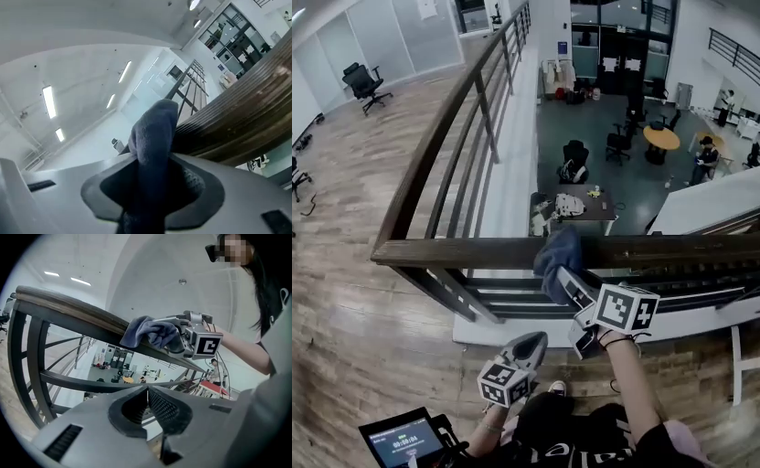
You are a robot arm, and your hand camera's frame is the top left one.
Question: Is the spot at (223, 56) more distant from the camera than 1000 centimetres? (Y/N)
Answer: N

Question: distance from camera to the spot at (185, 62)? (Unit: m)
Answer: 4.248 metres

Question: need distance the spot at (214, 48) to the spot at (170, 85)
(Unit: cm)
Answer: 481.9 centimetres

